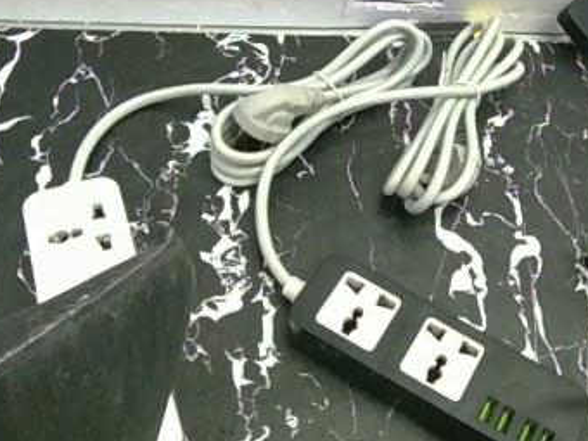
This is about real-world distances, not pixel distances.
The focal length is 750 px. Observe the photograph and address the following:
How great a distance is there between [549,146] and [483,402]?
0.667 feet

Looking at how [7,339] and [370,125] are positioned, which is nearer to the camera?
[7,339]

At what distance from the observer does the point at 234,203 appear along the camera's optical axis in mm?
458

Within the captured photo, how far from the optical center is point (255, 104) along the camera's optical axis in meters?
0.438

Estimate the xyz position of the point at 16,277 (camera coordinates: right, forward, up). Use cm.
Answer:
(-14.5, 42.9, -2.9)

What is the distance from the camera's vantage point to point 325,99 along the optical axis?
460mm

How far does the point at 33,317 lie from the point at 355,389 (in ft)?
0.998

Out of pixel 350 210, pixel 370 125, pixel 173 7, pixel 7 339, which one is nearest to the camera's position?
pixel 7 339

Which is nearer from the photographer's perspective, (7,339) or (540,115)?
(7,339)

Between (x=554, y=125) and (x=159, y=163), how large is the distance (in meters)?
0.264

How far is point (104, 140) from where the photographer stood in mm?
479

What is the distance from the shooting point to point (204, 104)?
0.497 metres

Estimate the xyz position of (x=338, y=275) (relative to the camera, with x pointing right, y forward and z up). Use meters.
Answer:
(0.025, 0.400, -0.029)

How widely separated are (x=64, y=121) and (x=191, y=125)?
2.96 inches

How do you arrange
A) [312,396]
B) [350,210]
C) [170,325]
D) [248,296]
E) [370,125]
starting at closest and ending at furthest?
[170,325] → [312,396] → [248,296] → [350,210] → [370,125]

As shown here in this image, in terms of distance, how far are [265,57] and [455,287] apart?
0.209m

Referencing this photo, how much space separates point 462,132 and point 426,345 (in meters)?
0.152

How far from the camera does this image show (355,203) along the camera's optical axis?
460 millimetres

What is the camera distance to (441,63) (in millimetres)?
525

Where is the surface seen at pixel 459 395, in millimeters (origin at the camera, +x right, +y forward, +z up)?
(82, 366, -86)

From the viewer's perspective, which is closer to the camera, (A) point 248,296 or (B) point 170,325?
(B) point 170,325

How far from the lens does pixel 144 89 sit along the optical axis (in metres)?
0.501

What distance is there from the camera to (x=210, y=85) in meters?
0.492
